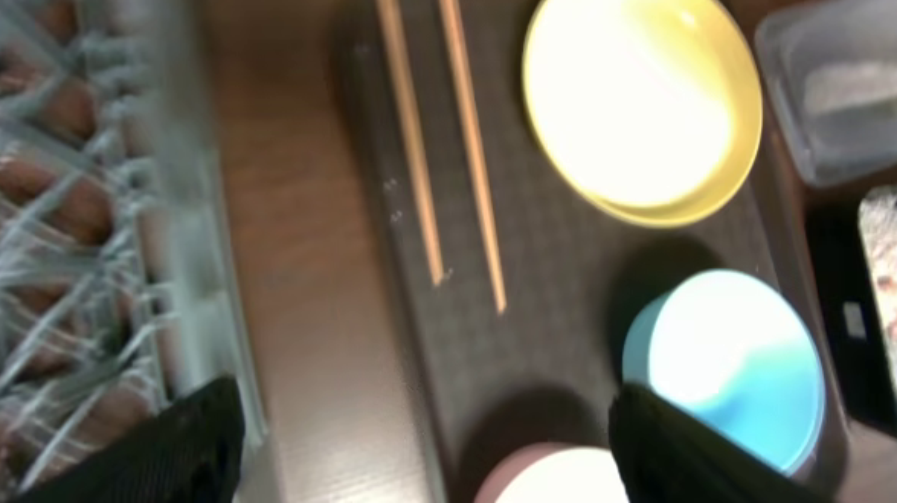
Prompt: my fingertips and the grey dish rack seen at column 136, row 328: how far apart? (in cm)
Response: 21.6 cm.

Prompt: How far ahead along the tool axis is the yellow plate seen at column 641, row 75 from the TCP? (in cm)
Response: 29.1 cm.

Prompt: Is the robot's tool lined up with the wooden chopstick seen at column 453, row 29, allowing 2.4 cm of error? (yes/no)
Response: No.

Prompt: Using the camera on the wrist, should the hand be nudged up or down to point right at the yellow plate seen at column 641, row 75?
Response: Up.

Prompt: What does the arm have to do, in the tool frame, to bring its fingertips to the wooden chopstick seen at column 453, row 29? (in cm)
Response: 1.6 cm to the right, 4.7 cm up, 27.4 cm forward.

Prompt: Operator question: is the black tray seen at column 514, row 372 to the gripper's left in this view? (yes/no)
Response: No.

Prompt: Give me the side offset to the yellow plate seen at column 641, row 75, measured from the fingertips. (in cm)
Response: 15.0 cm to the right.

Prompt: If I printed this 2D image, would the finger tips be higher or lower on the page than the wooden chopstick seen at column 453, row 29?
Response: Lower.

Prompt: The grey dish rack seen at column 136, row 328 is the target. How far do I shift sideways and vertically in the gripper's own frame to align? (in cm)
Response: 14.9 cm to the left, 8.4 cm down.

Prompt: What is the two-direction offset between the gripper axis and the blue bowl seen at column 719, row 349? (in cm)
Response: 20.0 cm to the right, 15.1 cm down.

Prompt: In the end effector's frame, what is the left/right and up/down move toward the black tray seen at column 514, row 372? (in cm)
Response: 5.4 cm to the right, 14.4 cm down.

